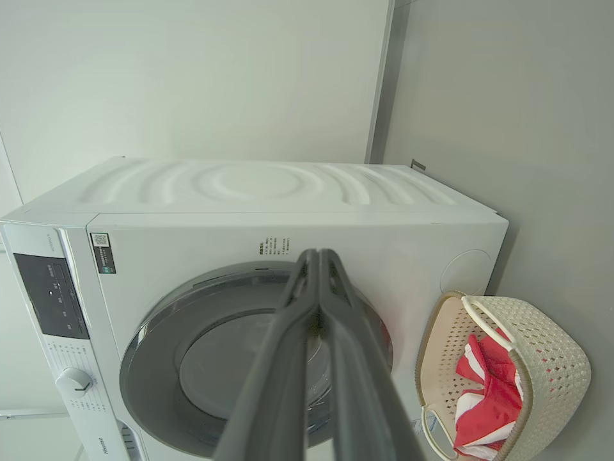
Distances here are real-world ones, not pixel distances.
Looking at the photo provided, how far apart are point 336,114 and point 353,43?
0.620 ft

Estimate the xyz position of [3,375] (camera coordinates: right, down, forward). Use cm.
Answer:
(-118.2, 55.9, 111.5)

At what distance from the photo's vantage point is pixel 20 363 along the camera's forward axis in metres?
1.106

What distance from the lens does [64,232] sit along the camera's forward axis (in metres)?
0.444

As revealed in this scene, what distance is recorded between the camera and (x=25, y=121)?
0.885m

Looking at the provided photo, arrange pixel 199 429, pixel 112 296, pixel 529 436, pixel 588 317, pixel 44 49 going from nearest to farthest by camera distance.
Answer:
pixel 529 436, pixel 588 317, pixel 112 296, pixel 199 429, pixel 44 49

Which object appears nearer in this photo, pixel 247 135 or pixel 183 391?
pixel 183 391

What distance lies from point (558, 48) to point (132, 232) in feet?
2.224

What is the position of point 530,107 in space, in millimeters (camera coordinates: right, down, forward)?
(358, -198, 505)

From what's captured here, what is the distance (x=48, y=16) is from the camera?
2.638 ft

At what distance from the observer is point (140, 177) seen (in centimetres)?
63.1

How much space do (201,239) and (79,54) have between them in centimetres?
76.7

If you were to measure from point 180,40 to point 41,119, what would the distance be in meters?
0.458

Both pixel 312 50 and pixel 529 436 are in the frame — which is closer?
pixel 529 436

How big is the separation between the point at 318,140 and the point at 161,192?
57.5cm

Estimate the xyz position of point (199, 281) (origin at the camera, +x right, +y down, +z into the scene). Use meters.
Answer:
(-0.167, 0.079, 0.478)

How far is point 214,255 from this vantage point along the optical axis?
470 millimetres

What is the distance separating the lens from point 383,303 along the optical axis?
0.514m

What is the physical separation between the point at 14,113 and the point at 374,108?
41.04 inches

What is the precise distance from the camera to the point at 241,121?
3.157 feet

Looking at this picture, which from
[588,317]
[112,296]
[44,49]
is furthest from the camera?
[44,49]

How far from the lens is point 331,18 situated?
34.89 inches

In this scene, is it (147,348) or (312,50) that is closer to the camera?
(147,348)
